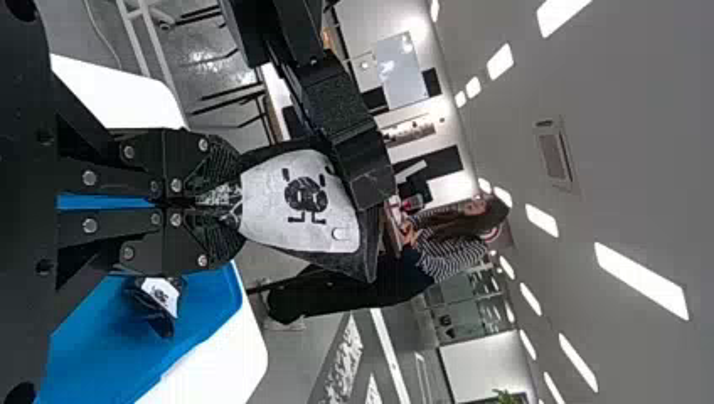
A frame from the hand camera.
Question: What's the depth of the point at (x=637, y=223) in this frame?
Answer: 303.5 centimetres

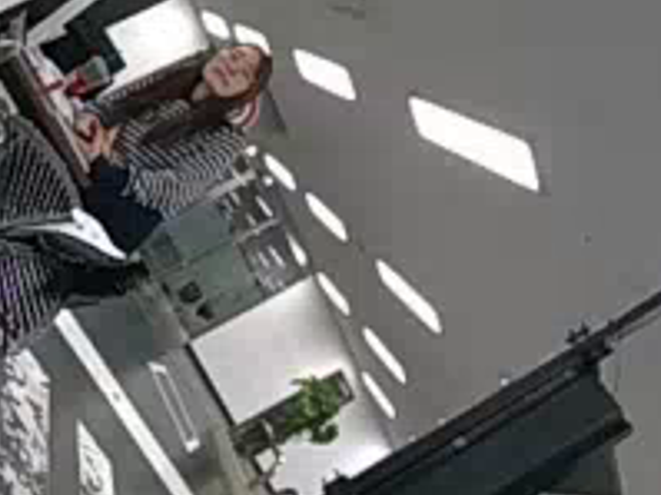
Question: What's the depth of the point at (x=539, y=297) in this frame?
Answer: 427.8 centimetres

